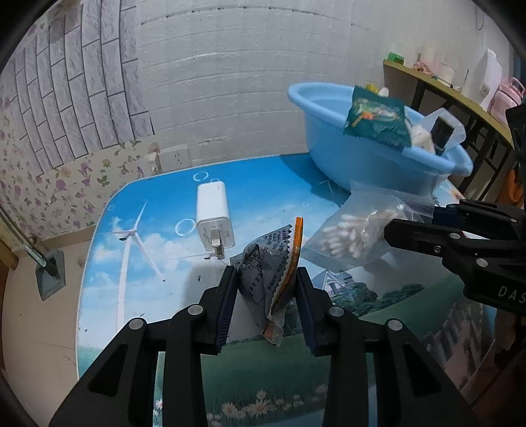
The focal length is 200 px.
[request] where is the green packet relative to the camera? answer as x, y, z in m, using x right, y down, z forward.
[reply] (0.081, -0.075, 0.117)
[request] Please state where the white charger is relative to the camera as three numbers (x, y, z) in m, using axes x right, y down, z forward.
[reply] (-0.037, -0.002, 0.141)
